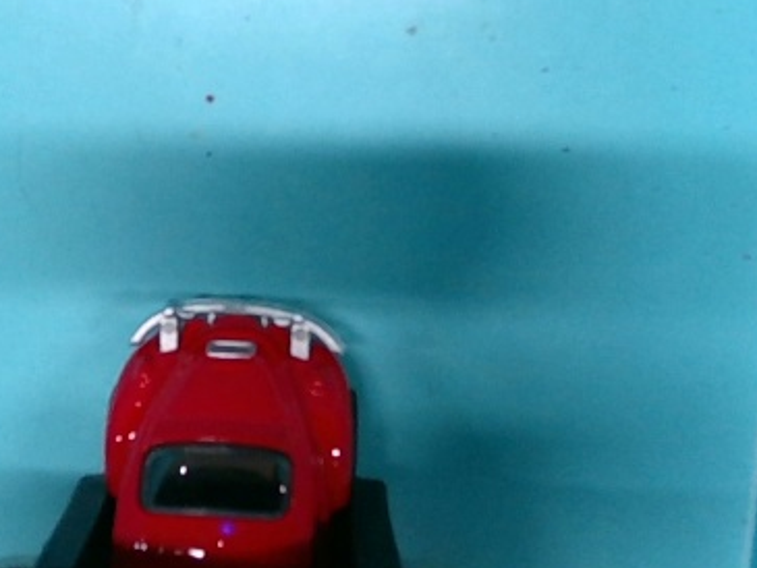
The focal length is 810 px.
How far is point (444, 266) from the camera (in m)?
0.156
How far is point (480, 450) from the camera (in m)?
0.162
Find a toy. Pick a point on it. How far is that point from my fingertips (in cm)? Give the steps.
Where the fingertips would meet: at (236, 527), depth ≈ 16.4 cm
Toy: at (231, 413), depth ≈ 13.3 cm
Ahead = object depth − fingertip depth = 13.3 − 16.4 = -3.1 cm
Right of the fingertips ≈ 0.1 cm
Down from the fingertips ≈ -3.0 cm
Distance = √(ahead² + right² + down²) = √((-3.1)² + 0.1² + (-3.0)²) = 4.3 cm
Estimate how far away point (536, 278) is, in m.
0.155
